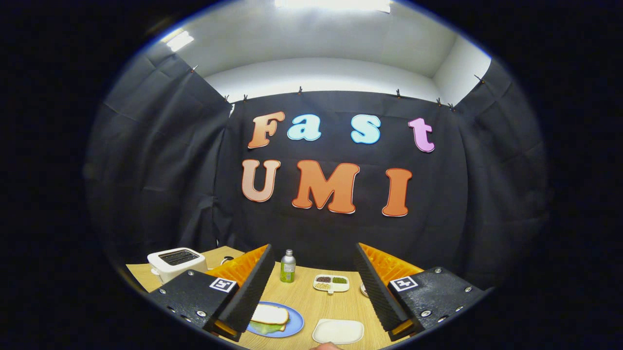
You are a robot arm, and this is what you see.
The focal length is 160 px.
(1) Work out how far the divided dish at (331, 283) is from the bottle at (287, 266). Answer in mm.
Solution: Approximately 219 millimeters.
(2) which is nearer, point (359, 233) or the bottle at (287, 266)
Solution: The bottle at (287, 266).
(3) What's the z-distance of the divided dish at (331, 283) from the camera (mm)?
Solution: Approximately 573 millimeters.
